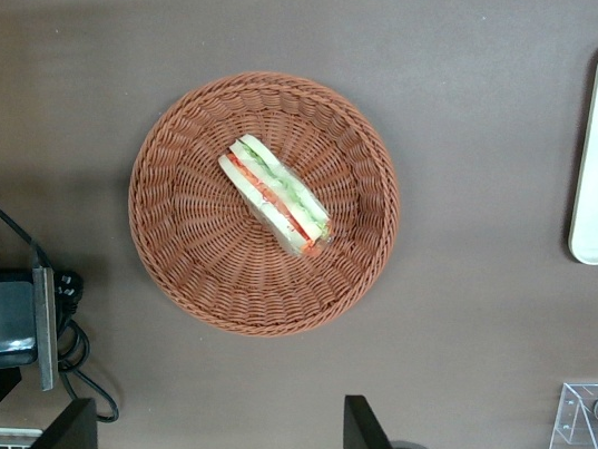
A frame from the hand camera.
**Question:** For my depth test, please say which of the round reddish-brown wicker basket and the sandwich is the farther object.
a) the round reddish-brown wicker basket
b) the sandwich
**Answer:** a) the round reddish-brown wicker basket

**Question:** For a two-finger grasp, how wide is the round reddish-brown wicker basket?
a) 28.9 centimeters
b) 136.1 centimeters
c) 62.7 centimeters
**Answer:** a) 28.9 centimeters

